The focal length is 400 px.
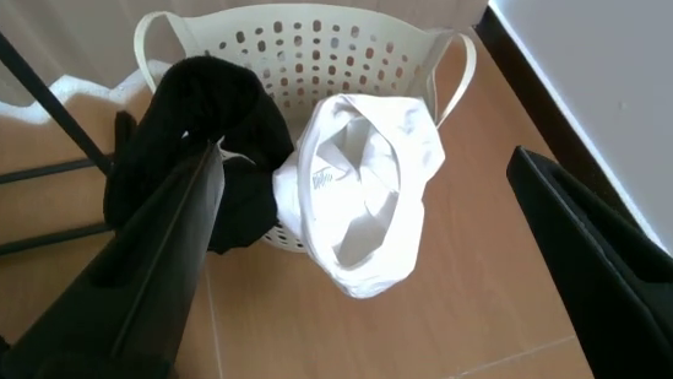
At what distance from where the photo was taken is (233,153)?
49.3 centimetres

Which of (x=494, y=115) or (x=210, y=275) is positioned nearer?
(x=210, y=275)

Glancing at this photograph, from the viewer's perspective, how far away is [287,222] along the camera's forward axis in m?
0.48

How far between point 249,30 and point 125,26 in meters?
0.39

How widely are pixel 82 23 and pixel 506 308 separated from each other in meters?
1.02

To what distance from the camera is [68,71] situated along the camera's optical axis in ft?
2.99

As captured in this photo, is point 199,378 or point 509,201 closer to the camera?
point 199,378

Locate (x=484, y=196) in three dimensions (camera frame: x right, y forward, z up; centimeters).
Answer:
(33.5, 89.8, -1.6)

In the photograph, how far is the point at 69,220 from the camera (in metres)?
0.82

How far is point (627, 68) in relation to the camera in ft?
2.46

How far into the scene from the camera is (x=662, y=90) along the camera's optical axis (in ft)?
2.28

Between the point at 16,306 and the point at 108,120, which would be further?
the point at 108,120

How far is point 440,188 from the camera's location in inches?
35.53

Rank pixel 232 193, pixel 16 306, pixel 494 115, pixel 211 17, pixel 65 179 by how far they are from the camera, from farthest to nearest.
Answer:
1. pixel 494 115
2. pixel 65 179
3. pixel 16 306
4. pixel 211 17
5. pixel 232 193

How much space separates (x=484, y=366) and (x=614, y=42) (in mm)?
671

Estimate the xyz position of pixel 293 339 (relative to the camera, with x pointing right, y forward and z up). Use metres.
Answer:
(-0.077, 0.730, -0.271)

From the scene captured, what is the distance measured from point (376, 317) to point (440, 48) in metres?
0.49

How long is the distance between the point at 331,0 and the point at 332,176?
25.21 inches

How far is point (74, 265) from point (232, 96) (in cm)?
54.7

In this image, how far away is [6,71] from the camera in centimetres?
83.9

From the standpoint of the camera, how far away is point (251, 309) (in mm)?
751

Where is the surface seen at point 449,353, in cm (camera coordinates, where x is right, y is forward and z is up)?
(20.9, 74.1, -30.3)

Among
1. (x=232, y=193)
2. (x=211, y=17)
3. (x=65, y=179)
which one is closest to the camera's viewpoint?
(x=232, y=193)
